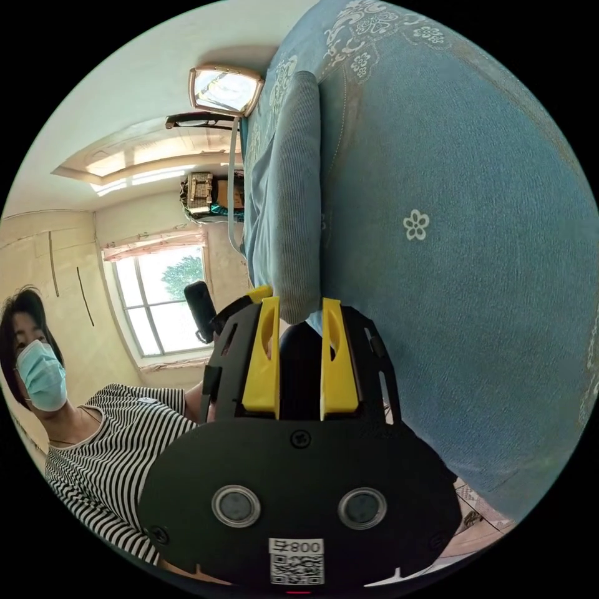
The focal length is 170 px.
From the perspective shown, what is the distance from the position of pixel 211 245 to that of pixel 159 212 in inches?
55.44

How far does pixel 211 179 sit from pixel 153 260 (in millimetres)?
2370

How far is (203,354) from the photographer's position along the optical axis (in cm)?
435.7

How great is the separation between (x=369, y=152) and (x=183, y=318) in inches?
197.24

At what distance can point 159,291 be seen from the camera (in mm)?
3406

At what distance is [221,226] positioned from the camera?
3288 mm

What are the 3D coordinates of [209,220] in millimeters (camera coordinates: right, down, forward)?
(-1638, -1490, 2659)

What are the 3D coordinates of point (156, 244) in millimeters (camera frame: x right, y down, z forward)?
(-3102, -1282, 2842)

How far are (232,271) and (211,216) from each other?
4.660 ft

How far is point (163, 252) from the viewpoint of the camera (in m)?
3.090

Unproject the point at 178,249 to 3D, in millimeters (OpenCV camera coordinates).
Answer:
(-2741, -1209, 3217)

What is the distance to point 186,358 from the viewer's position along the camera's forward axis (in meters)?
4.124

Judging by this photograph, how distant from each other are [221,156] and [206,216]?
1.096 metres

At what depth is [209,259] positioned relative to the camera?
136.38 inches

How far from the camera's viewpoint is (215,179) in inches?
88.84

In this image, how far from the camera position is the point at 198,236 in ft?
10.399

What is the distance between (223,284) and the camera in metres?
3.818
